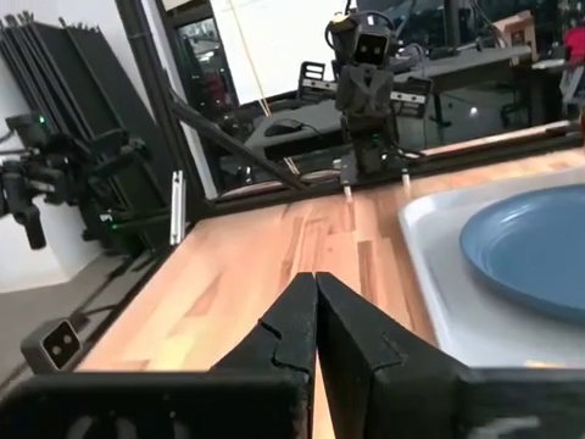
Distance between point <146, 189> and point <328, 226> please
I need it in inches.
74.7 in
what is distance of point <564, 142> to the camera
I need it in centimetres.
69.1 cm
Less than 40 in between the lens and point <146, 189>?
No
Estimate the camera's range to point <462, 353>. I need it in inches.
12.7 in
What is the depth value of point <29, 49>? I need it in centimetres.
237.6 cm
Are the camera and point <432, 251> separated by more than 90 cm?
No
